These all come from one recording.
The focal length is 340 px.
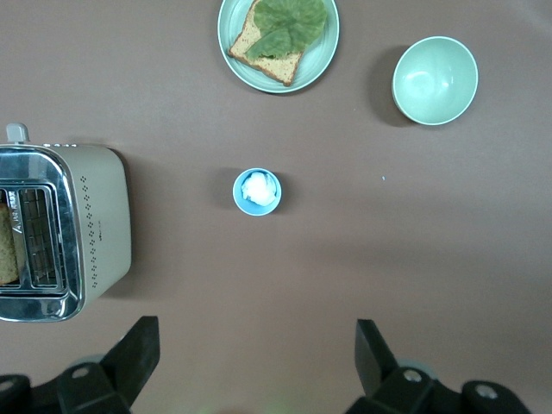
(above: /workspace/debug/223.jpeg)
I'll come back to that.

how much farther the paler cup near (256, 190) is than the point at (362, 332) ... 445 mm
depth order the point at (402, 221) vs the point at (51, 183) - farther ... the point at (402, 221)
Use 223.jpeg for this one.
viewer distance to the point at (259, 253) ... 639 mm
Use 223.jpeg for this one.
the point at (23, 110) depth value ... 591 mm
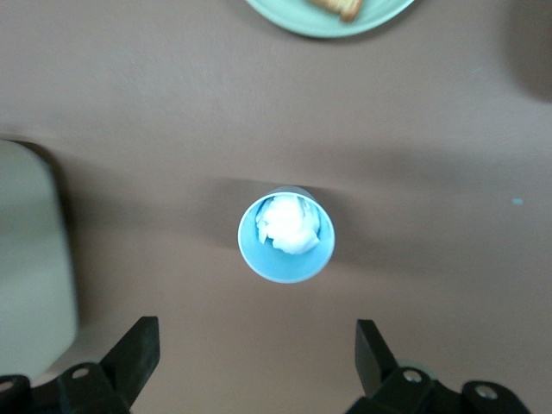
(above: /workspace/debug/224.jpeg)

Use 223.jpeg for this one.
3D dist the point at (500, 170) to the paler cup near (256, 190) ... 445 mm
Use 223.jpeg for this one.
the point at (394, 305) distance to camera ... 656 mm
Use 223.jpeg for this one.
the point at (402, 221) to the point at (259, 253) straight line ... 276 mm
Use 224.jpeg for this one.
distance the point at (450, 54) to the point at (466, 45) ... 15 mm
